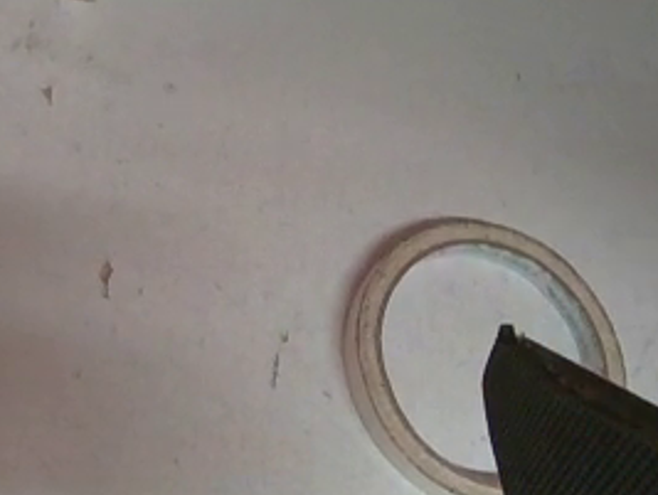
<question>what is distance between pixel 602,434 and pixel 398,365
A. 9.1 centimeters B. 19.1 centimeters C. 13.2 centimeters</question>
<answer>B</answer>
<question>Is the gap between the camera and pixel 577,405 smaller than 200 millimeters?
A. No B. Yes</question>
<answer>B</answer>
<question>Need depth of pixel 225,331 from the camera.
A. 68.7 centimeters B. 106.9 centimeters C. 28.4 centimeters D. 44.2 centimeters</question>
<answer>C</answer>
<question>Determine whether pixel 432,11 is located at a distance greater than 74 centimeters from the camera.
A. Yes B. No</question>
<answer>B</answer>
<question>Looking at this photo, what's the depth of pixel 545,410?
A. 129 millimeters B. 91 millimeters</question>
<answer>A</answer>
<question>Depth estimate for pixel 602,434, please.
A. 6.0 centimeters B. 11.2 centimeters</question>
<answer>B</answer>
